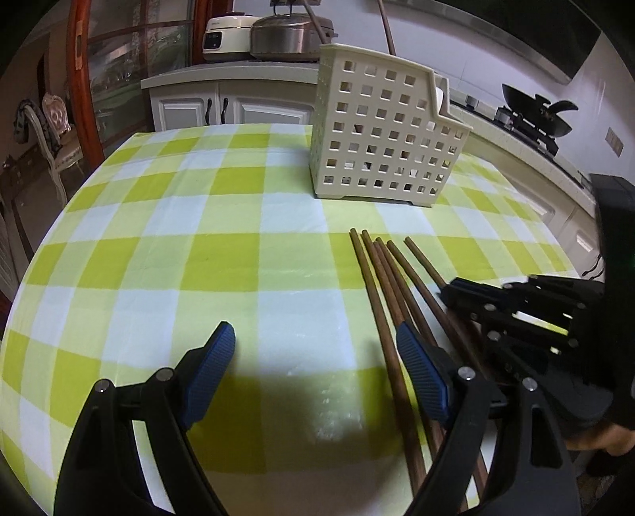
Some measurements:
viewer distance to pixel column 223, row 225 - 7.8 inches.
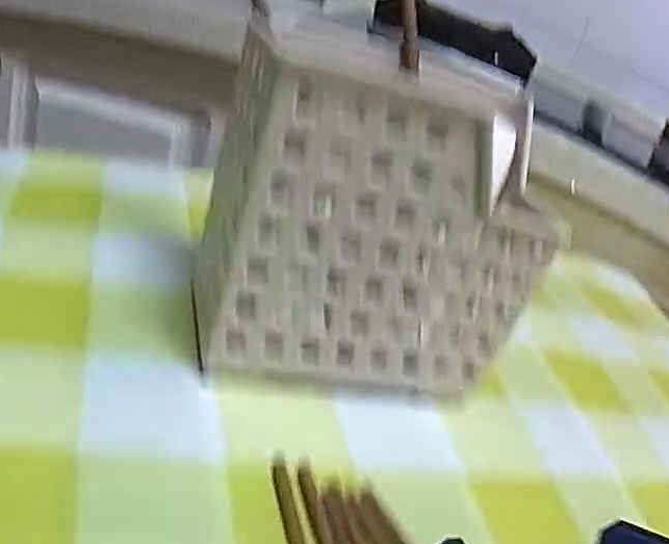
viewer distance to pixel column 236, row 205 - 9.9 inches.
